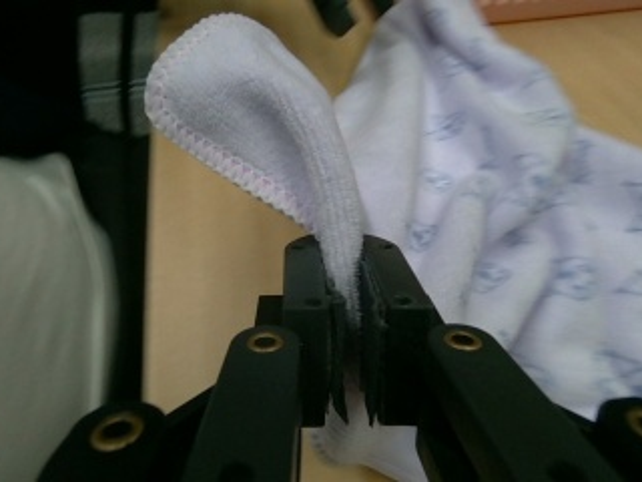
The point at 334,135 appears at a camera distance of 11 centimeters.
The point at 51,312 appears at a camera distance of 22 centimeters.
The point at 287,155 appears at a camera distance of 12 centimeters.
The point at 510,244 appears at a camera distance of 20 centimeters.
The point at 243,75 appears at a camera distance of 10 centimeters.
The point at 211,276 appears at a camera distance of 22 centimeters.
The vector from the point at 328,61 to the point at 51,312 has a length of 25 centimeters.
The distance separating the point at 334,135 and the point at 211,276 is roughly 13 centimeters.
